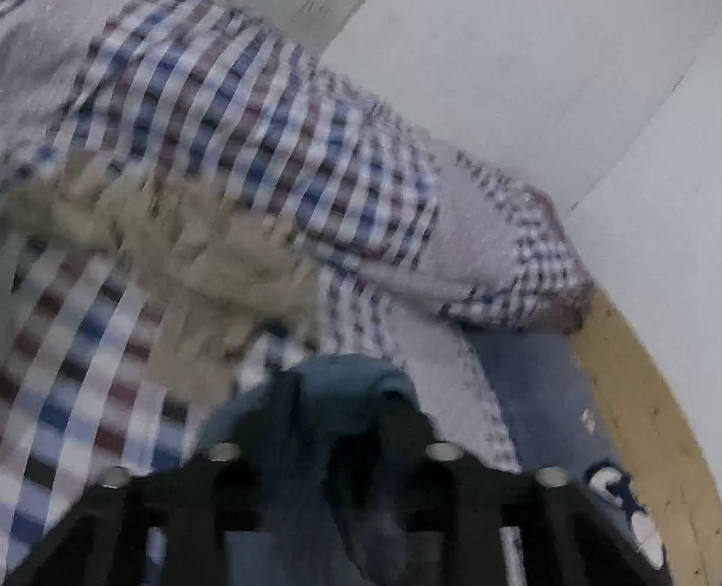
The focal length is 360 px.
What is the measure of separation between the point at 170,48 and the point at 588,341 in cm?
125.8

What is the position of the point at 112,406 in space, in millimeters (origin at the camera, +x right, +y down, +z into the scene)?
(-205, 97, 242)

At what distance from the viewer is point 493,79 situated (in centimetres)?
91.3

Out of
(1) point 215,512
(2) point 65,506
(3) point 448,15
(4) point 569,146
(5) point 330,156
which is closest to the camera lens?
(1) point 215,512

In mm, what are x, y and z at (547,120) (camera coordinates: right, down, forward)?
(642, -576, 1015)

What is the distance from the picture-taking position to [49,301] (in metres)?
0.247

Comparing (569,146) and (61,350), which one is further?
(569,146)

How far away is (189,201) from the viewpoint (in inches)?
14.61

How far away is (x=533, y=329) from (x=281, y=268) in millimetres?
781

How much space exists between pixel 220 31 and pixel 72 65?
253 millimetres

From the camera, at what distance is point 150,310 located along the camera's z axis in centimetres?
33.1

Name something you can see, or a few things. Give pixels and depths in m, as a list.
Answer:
- rolled checked duvet [244,111]: 0.453 m
- beige garment [187,248]: 0.356 m

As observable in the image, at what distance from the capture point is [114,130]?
0.393 meters

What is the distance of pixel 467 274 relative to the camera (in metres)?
0.713

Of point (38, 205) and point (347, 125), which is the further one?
point (347, 125)

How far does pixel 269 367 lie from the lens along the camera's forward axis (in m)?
0.393

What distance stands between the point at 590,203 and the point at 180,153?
4.644 feet

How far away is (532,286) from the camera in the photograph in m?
0.791
